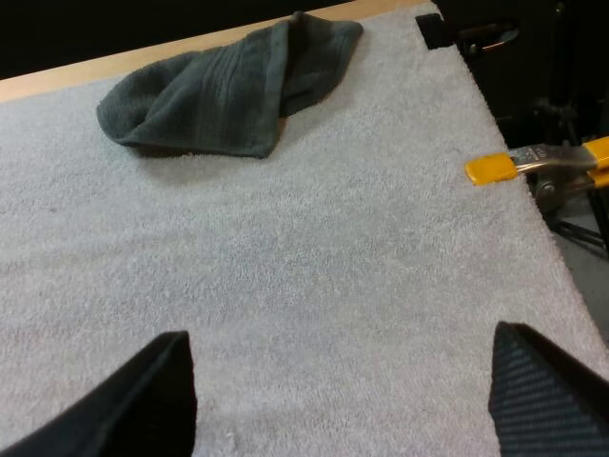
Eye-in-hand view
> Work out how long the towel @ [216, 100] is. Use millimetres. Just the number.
246
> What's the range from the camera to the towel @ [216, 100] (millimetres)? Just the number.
527
